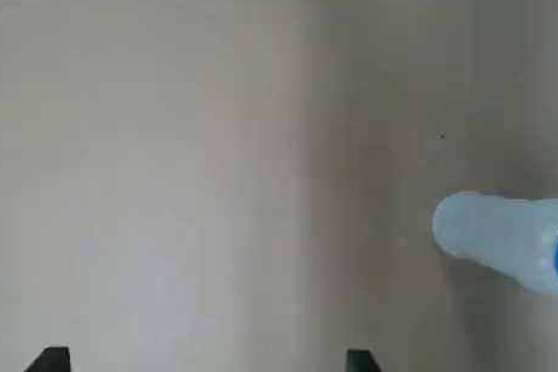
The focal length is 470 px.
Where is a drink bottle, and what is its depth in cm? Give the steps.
Position in the image: (523, 245)
Opposite edges: (523, 286), (529, 201)
Size in the image = sqrt((529 - 523)^2 + (286 - 201)^2) = 85 px
Physical size: about 8.2 cm
Distance = focal length * physical size / size in the image = 470 * 8.2 / 85 = 45.3 cm
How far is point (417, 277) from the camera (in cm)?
61.3
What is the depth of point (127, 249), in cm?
61.7
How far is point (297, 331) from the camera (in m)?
0.621
